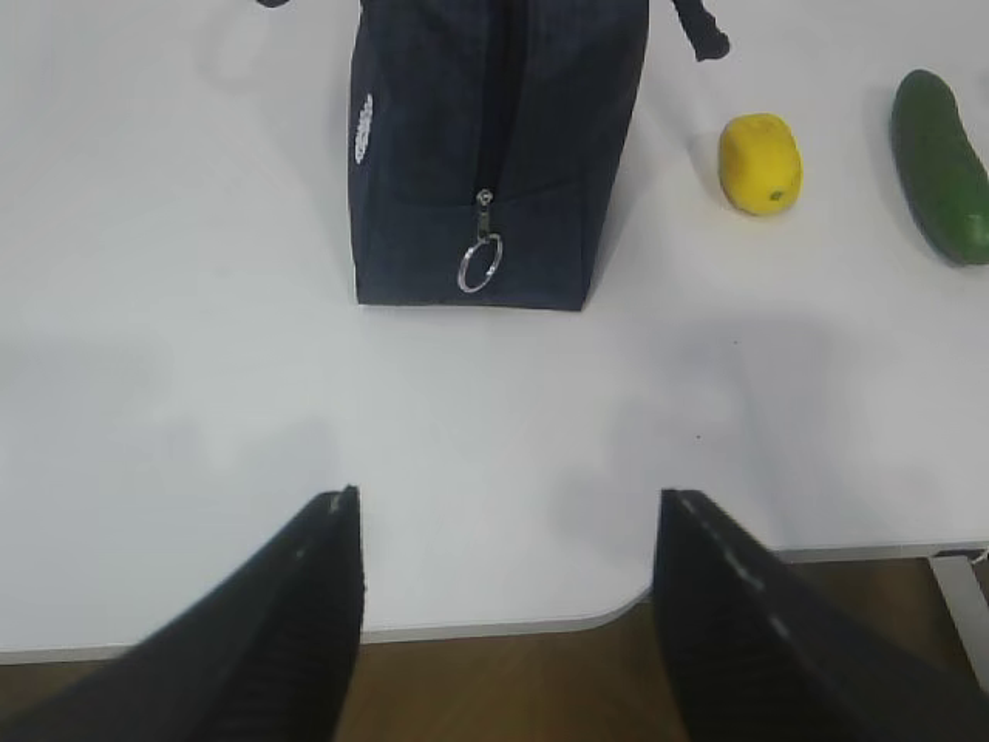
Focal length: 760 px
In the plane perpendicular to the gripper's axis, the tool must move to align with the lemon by 16 cm right and 1 cm up.
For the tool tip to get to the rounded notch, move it 5 cm right, 16 cm down and 18 cm forward.
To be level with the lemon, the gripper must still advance 37 cm.
